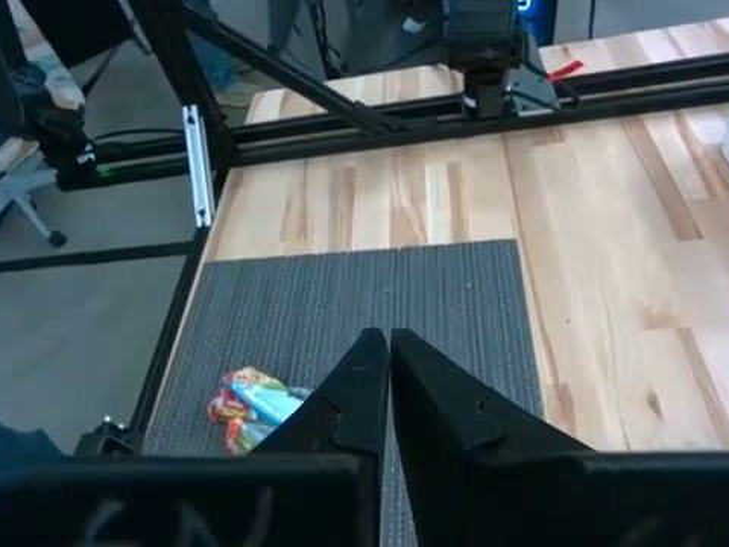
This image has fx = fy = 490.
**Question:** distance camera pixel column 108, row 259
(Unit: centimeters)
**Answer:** about 187 centimetres

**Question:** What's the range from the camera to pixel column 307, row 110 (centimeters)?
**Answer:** about 74 centimetres

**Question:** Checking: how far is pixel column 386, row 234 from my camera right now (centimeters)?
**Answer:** about 56 centimetres

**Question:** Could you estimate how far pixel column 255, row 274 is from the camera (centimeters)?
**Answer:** about 56 centimetres

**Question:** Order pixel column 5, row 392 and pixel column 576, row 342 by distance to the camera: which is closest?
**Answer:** pixel column 576, row 342

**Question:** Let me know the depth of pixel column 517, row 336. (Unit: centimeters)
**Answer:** about 46 centimetres

